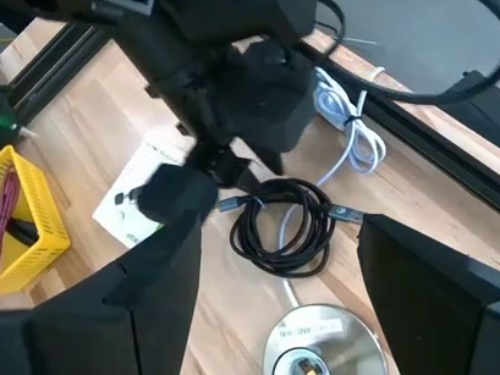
Operator: Which direction, up or down in its own view, must the hand go to point right at the small yellow basket at (26, 260)? Tell me briefly.
Robot: Go down.
Operator: What side-to-side motion aligns the claw with the small yellow basket at (26, 260)? No need to be exact. Tell me briefly.
Robot: Probably 25 cm left.
Operator: Tool tip moves 60 cm along its heading. Still short of the small yellow basket at (26, 260) afterwards?
Robot: No
